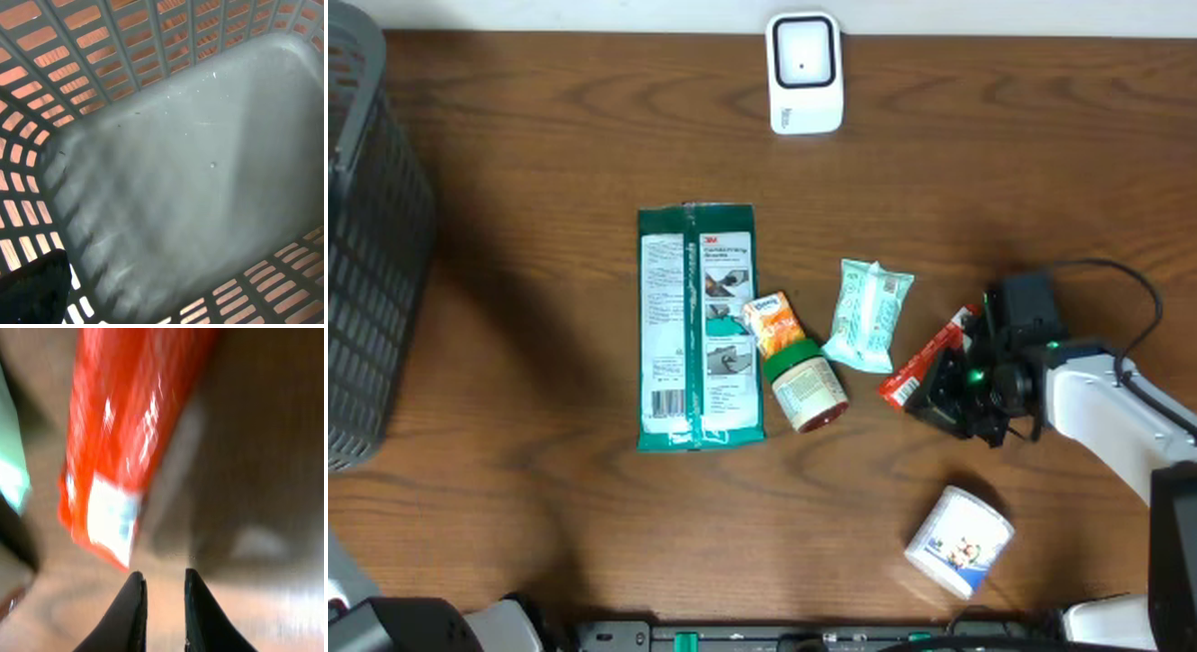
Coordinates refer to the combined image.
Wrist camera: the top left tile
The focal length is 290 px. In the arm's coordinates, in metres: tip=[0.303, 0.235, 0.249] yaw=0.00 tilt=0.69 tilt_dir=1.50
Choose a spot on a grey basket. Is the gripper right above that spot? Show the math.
Grey basket: pixel (209, 171)
Spot straight below the gripper: (186, 241)
Error right in the picture ≈ 0.024 m
Error up in the picture ≈ 0.078 m
Picture right, in the arm's axes = (cos(yaw), sin(yaw)) = (cos(0.00), sin(0.00)) = (1.000, 0.000)
Picture up, in the arm's axes = (-sin(yaw), cos(yaw)) = (0.000, 1.000)
Move = error right × picture right + error up × picture up = 0.024 × (1.000, 0.000) + 0.078 × (0.000, 1.000) = (0.024, 0.078) m
Target = tip + move = (0.303, 0.235) + (0.024, 0.078) = (0.327, 0.313) m
Length of the move = √(0.024² + 0.078²) = 0.082 m
Lined up (within 0.02 m)? 0.082 ≥ 0.02, so no
